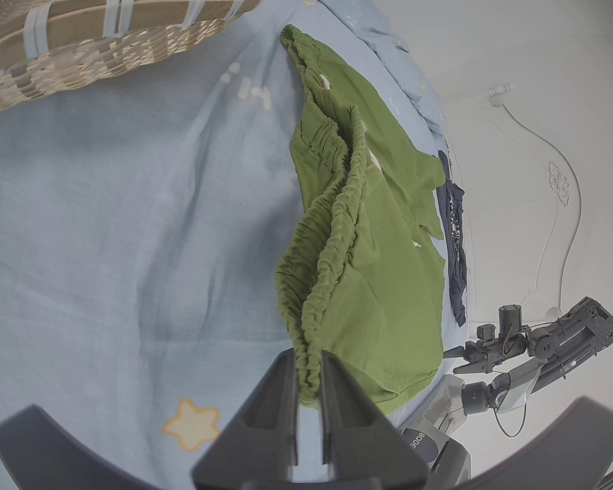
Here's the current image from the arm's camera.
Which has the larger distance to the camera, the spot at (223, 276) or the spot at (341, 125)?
The spot at (341, 125)
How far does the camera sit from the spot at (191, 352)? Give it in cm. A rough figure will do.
About 9 cm
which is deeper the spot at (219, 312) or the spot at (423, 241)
The spot at (423, 241)
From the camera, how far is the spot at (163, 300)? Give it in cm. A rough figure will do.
About 9 cm
